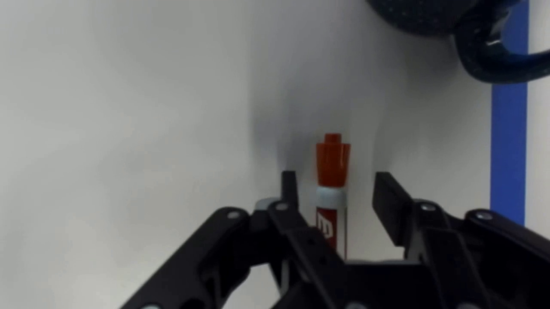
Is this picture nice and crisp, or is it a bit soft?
The picture is rather soft and slightly blurry.
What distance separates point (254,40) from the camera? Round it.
Around 17 centimeters.
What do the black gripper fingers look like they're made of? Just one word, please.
Plastic
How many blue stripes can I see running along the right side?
Just one
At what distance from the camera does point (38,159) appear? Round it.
Point (38,159) sits about 16 centimeters away.
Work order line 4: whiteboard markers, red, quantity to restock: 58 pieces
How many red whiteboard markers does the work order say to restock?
The work order says to restock 58 pieces.
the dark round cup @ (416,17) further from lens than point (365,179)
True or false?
false
